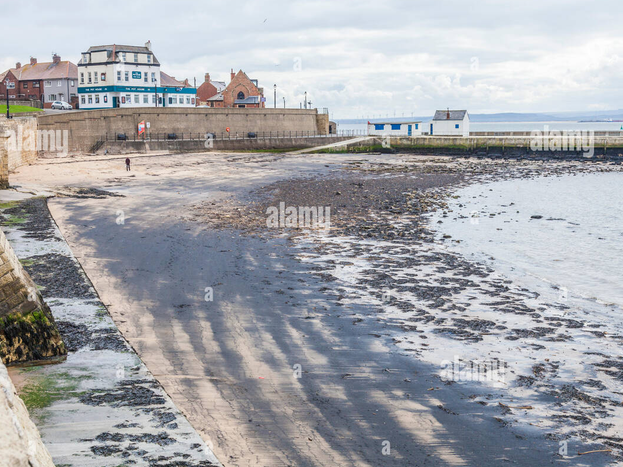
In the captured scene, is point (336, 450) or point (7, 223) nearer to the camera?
point (336, 450)

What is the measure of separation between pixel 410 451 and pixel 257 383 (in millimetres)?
3577

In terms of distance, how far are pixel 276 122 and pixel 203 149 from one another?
16.4m

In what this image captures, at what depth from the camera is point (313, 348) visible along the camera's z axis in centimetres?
1381

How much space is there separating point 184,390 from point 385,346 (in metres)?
4.93

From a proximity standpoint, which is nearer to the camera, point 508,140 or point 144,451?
point 144,451

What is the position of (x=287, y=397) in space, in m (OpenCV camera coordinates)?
(-0.43, 2.98, 11.18)

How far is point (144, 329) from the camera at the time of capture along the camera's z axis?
14671 mm

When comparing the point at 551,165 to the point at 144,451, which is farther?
the point at 551,165

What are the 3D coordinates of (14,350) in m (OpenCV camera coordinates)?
(-5.88, 2.31, 12.04)

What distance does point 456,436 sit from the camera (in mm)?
9873

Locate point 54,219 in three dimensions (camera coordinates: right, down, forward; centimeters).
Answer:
(-1211, -67, 2878)

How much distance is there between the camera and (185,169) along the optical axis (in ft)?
170

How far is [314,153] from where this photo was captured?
71.5 meters

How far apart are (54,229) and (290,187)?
2032cm

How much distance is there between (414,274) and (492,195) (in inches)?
1050

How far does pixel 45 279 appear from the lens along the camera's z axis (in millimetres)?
18231

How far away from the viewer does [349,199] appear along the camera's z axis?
128ft

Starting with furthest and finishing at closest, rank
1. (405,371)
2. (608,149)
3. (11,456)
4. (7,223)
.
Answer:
(608,149) > (7,223) > (405,371) > (11,456)

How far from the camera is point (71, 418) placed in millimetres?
9738

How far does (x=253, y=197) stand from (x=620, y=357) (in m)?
27.7

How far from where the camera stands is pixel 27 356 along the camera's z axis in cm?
1214

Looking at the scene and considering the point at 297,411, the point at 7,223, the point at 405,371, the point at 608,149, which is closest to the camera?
the point at 297,411
